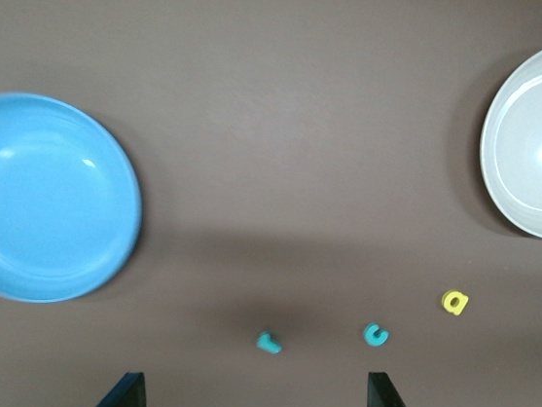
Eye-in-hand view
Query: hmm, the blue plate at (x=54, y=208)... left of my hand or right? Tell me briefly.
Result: Relative to the gripper, the blue plate at (x=54, y=208) is on the left.
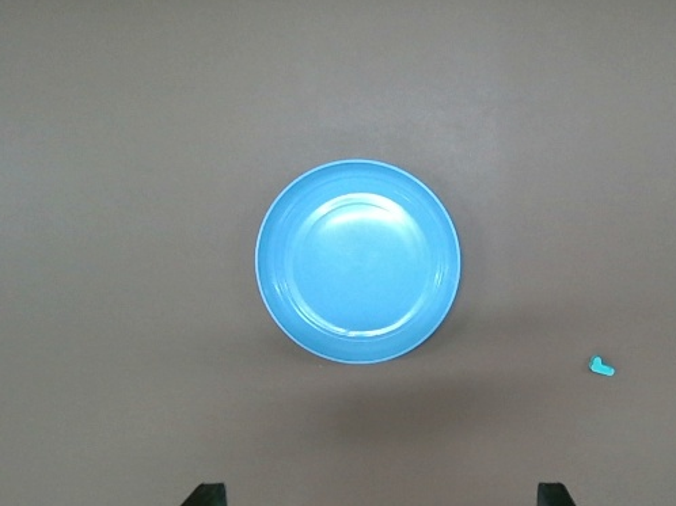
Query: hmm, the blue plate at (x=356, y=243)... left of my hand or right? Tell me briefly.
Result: Relative to the gripper, the blue plate at (x=356, y=243) is on the left.
